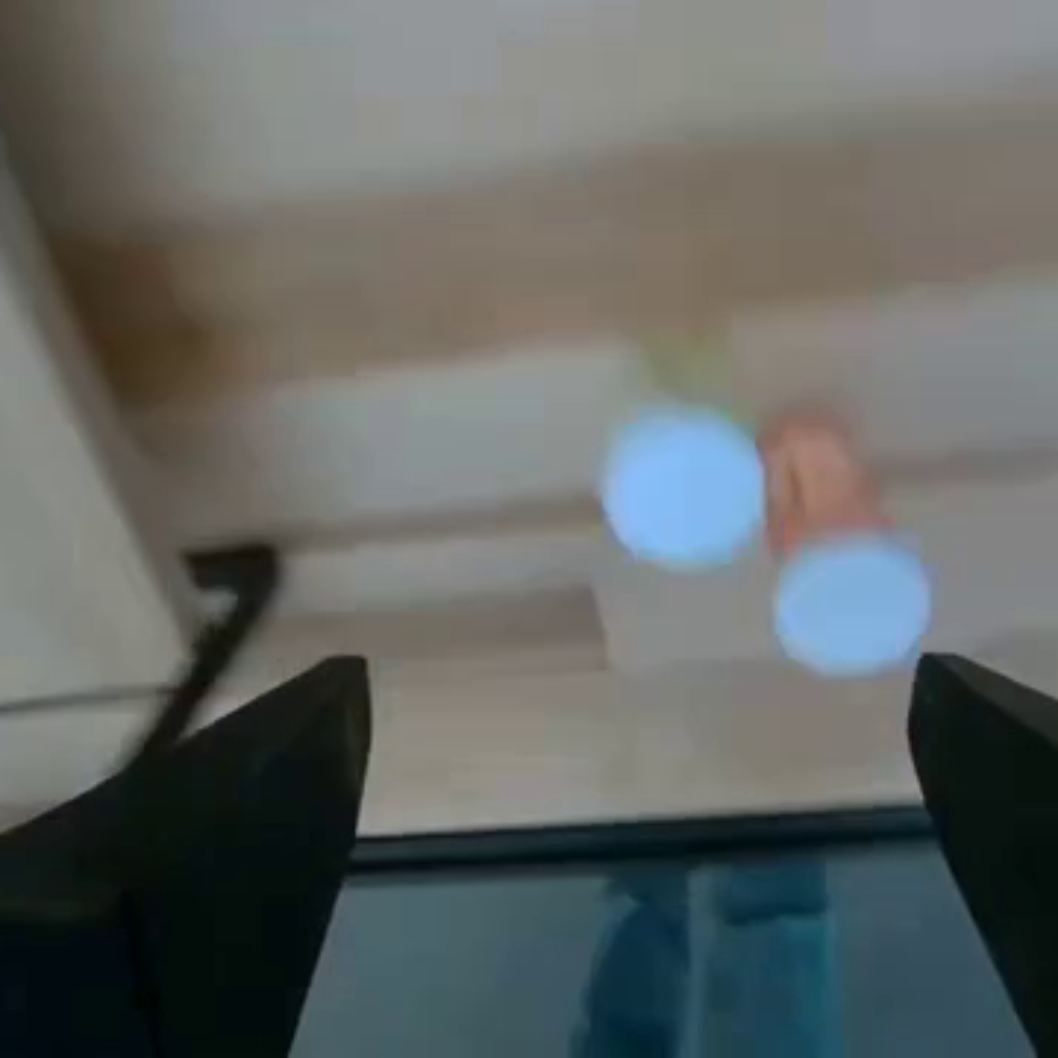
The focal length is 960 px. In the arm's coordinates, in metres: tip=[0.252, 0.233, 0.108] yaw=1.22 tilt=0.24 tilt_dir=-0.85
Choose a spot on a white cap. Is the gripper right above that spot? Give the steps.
White cap: pixel (683, 474)
Spot straight below the gripper: (655, 465)
Offset right in the image ≈ 0.005 m
Offset up in the image ≈ -0.001 m
Image right, in the arm's axes = (cos(yaw), sin(yaw)) = (cos(1.22), sin(1.22)) = (0.344, 0.939)
Image up, in the arm's axes = (-sin(yaw), cos(yaw)) = (-0.939, 0.344)
Move = offset right × image right + offset up × image up = 0.005 × (0.344, 0.939) + (-0.001) × (-0.939, 0.344) = (0.003, 0.004) m
Goal = tip + move = (0.252, 0.233) + (0.003, 0.004) = (0.255, 0.237) m
Distance to move = √(0.003² + 0.004²) = 0.005 m
Lined up (within 0.02 m)? 0.005 < 0.02, so yes
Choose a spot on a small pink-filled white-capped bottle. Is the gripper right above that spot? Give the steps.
Small pink-filled white-capped bottle: pixel (853, 577)
Spot straight below the gripper: (655, 465)
Offset right in the image ≈ 0.034 m
Offset up in the image ≈ -0.017 m
Image right, in the arm's axes = (cos(yaw), sin(yaw)) = (cos(1.22), sin(1.22)) = (0.344, 0.939)
Image up, in the arm's axes = (-sin(yaw), cos(yaw)) = (-0.939, 0.344)
Move = offset right × image right + offset up × image up = 0.034 × (0.344, 0.939) + (-0.017) × (-0.939, 0.344) = (0.028, 0.026) m
Goal = tip + move = (0.252, 0.233) + (0.028, 0.026) = (0.280, 0.259) m
Distance to move = √(0.028² + 0.026²) = 0.038 m
Lined up (within 0.02 m)? 0.038 ≥ 0.02, so no
